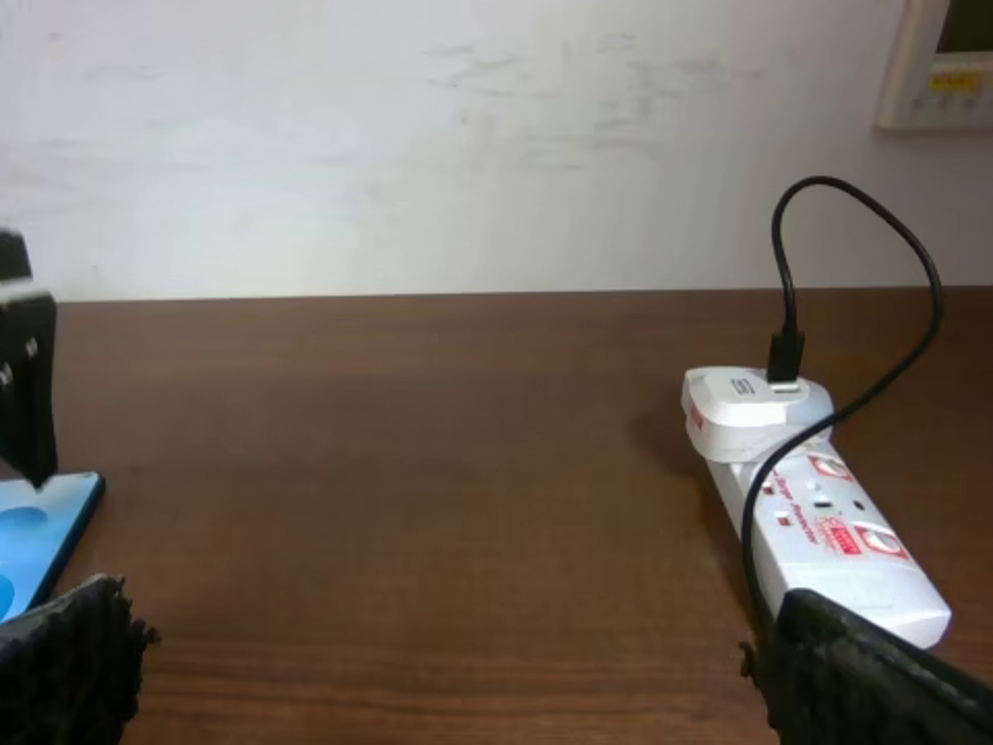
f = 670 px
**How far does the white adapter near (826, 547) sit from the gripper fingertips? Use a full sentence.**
Measured at the fingertips, my distance to the white adapter near (826, 547) is 26.6 centimeters.

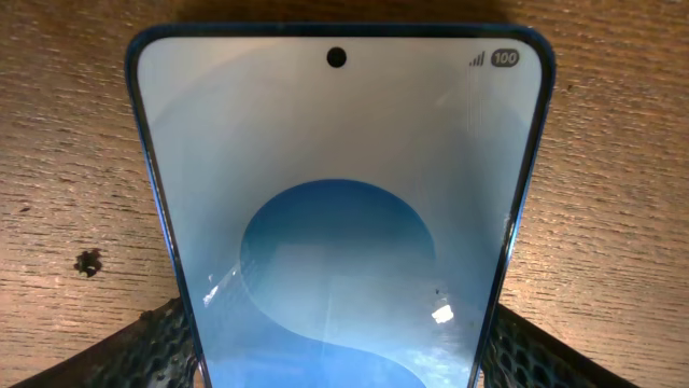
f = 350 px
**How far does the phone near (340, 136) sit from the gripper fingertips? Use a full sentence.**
Measured at the fingertips, my distance to the phone near (340, 136) is 5.4 centimeters.

